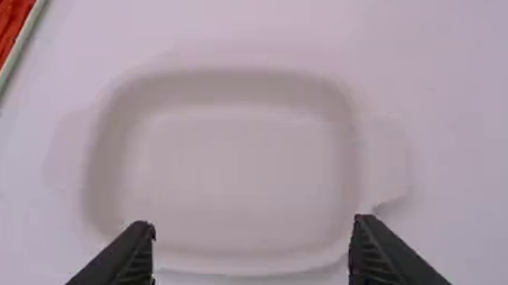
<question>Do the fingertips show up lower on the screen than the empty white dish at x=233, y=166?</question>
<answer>yes</answer>
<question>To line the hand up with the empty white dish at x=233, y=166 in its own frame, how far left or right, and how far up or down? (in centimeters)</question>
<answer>left 1.5cm, down 12.4cm</answer>
